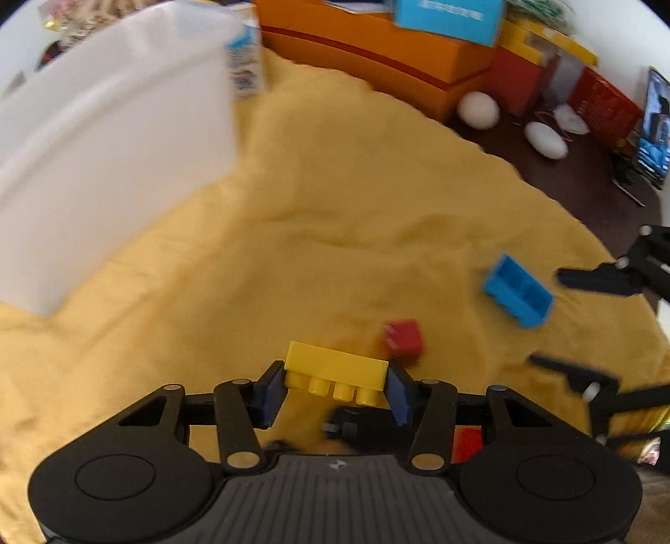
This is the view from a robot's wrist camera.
(1) how much behind pixel (80, 170) is pixel (255, 187)
Report lengths in cm.
Solution: 9.6
(2) depth from camera for pixel (363, 34)
Report lengths in cm.
Solution: 24.9
(3) How much distance separates the camera from pixel (252, 369)? Report lengths in cm.
Solution: 17.8
(4) Compare the depth of pixel (536, 414) and pixel (373, 270); which is closer to the camera?
Solution: pixel (536, 414)
